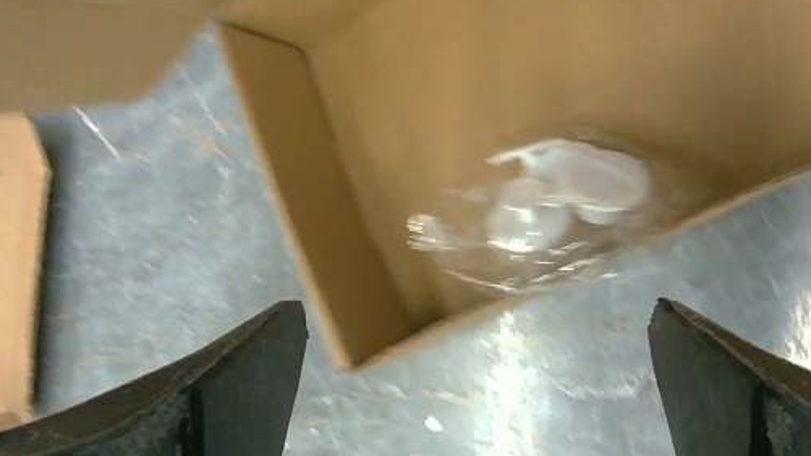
<question>Would you say the box at 751,10 is less than 0.34 m from the gripper's fingertips? Reply YES or NO.</question>
<answer>YES</answer>
